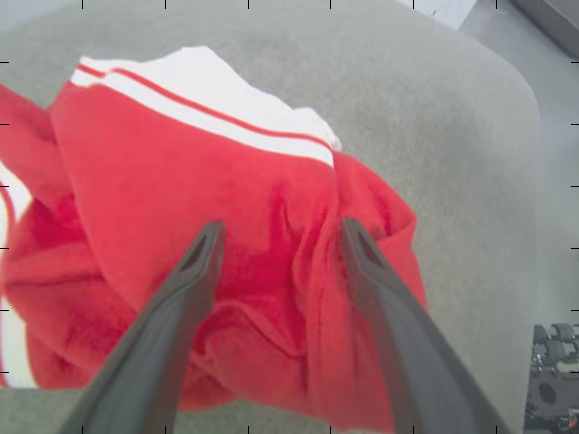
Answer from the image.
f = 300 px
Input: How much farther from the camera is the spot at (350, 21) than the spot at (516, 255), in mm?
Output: 107 mm
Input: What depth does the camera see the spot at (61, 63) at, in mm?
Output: 200 mm
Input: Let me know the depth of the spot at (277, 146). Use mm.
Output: 126 mm
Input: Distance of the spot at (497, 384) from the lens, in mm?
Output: 156 mm
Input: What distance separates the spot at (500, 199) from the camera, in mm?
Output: 230 mm
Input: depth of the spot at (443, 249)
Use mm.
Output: 191 mm
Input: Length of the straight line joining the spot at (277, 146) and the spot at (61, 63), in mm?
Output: 190 mm
